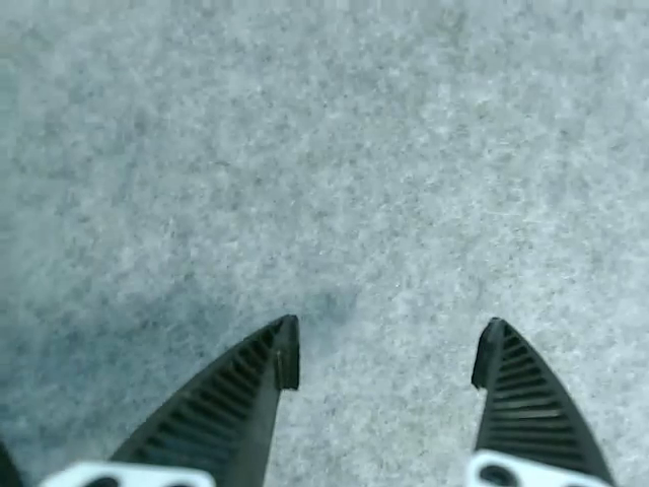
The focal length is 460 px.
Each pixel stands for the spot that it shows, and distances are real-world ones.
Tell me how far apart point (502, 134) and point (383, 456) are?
0.127 metres

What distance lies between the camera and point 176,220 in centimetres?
16.0

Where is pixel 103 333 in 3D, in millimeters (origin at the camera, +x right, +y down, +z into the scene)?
(-79, 30, 156)

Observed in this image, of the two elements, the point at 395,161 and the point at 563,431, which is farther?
the point at 395,161

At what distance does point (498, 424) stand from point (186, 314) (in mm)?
110

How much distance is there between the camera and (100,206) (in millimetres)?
157

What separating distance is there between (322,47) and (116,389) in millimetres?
141

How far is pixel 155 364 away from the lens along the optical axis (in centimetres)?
15.7

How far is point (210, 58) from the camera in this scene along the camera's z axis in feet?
0.537

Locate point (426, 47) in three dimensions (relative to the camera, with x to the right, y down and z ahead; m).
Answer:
(0.034, -0.074, 0.173)

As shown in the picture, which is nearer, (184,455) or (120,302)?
(184,455)

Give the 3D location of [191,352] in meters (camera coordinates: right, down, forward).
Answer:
(-0.051, 0.037, 0.159)

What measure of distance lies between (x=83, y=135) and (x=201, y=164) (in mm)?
40

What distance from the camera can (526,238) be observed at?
17.5cm

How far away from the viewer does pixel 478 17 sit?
17.5cm

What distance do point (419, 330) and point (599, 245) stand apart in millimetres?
79

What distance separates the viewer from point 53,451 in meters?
0.152

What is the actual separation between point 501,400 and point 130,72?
0.155m

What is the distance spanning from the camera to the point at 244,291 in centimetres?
16.1

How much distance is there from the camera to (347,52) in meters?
0.170
